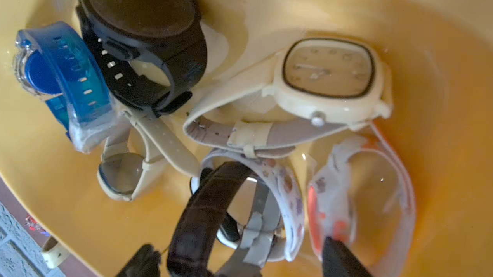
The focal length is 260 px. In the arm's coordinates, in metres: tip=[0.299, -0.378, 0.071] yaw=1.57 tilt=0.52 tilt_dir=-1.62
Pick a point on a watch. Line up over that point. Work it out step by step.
Watch: pixel (144, 1)
Where the gripper would land: (284, 182)
Gap right in the picture: about -0.063 m
Gap up in the picture: about 0.075 m
Picture right, in the arm's axes = (cos(yaw), sin(yaw)) = (cos(1.57), sin(1.57)) = (0.001, 1.000)
Picture up, in the arm's axes = (-sin(yaw), cos(yaw)) = (-1.000, 0.001)
Move = gap right * picture right + gap up * picture up = -0.063 * (0.001, 1.000) + 0.075 * (-1.000, 0.001) = (-0.075, -0.063) m
Target = tip + move = (0.299, -0.378) + (-0.075, -0.063) = (0.224, -0.441) m
Distance to move = sqrt((-0.075)^2 + (-0.063)^2) = 0.098 m
Lined up already (within 0.02 m)? 0.098 >= 0.02, so no
